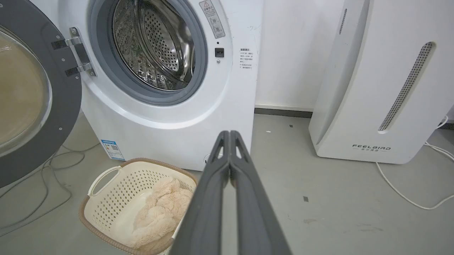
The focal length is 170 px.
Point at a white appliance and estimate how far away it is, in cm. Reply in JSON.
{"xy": [166, 51], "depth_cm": 77.6}
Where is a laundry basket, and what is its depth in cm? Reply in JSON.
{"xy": [111, 206], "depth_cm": 54.4}
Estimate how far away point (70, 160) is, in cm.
80.5
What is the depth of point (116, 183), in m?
0.555
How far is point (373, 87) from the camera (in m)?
0.537
